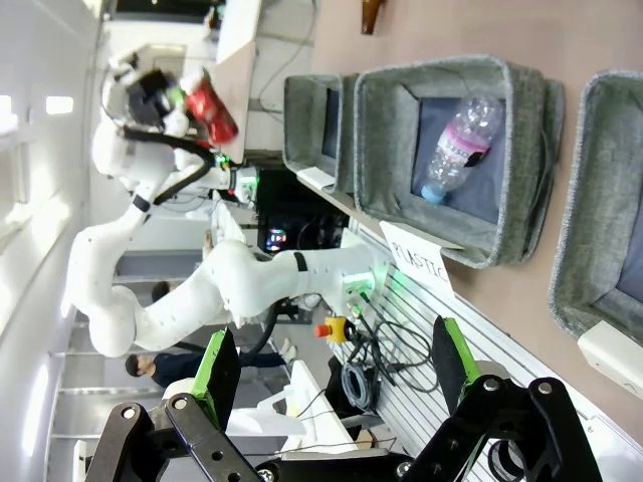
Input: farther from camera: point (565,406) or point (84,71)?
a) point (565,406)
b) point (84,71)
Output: b
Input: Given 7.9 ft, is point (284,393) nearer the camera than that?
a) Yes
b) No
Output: a
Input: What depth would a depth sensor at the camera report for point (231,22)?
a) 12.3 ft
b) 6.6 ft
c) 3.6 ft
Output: b
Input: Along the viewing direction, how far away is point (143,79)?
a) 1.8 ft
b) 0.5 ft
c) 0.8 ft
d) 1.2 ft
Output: a
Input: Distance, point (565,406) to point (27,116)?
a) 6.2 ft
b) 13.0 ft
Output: b
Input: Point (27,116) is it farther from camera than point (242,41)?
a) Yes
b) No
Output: a
